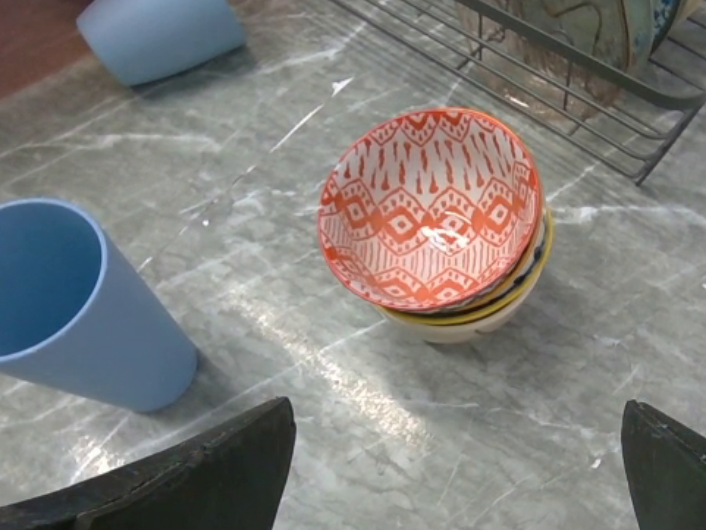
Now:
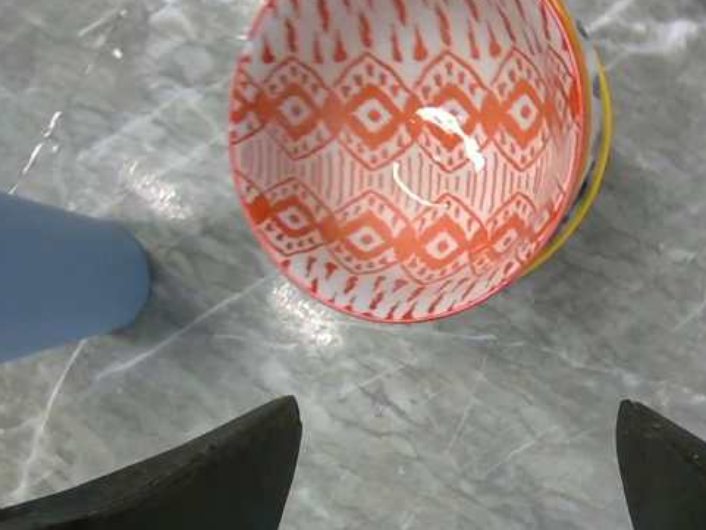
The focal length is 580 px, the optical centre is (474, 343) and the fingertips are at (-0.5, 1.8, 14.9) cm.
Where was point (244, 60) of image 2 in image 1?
[334, 173]
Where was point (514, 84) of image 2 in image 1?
[492, 200]
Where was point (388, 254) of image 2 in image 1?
[410, 299]
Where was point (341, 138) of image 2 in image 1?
[379, 235]
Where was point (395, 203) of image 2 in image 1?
[413, 274]
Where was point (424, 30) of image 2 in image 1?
[437, 175]
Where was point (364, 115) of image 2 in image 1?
[395, 224]
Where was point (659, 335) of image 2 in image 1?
[603, 398]
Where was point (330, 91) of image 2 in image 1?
[376, 207]
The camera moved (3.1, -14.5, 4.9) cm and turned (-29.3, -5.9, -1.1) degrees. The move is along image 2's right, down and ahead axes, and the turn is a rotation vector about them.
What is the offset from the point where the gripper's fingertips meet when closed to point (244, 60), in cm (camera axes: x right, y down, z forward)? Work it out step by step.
Match in image 1: (334, 173)
Lens distortion: small
Corrected for the turn = (334, 173) rotated by (29.3, 5.9, 1.1) degrees = (366, -243)
Parallax in y = -243 − 60 = -303 px
Pixels from centre = -243 − 343 = -586 px
Depth = (focal length × move down − pixels from centre × move ahead) ÷ parallax = (580 × (-14.5) − (-586) × 4.9) ÷ (-303) = (-8410 − (-2871.4)) ÷ (-303) = -5538.6 ÷ (-303) = 18.3 cm
Right of the camera ≈ -7.4 cm
Down from the camera ≈ -9.0 cm
Offset = (right, down, depth) − fingertips = (-7.4, -9.0, 18.3) − (-0.5, 1.8, 14.9) = (-6.9, -10.8, 3.4) cm
If I closed now, would that point be between the fingertips? no
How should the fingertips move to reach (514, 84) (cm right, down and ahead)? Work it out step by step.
Match in image 1: (492, 200)
Lens distortion: small
Corrected for the turn = (492, 200) rotated by (29.3, 5.9, 1.1) degrees = (577, -204)
Parallax in y = -204 − 84 = -288 px
Pixels from centre = -204 − 343 = -547 px
Depth = (focal length × move down − pixels from centre × move ahead) ÷ parallax = (580 × (-14.5) − (-547) × 4.9) ÷ (-288) = (-8410 − (-2680.3)) ÷ (-288) = -5729.7 ÷ (-288) = 19.9 cm
Right of the camera = (x − centre x) × depth ÷ focal length = (514 − 474) × 19.9 ÷ 580 = 1.4 cm
Down from the camera = (y − centre y) × depth ÷ focal length = (84 − 343) × 19.9 ÷ 580 = -8.9 cm
Offset = (right, down, depth) − fingertips = (1.4, -8.9, 19.9) − (-0.5, 1.8, 14.9) = (1.9, -10.7, 5.0) cm
If I closed now, would that point be between the fingertips? no
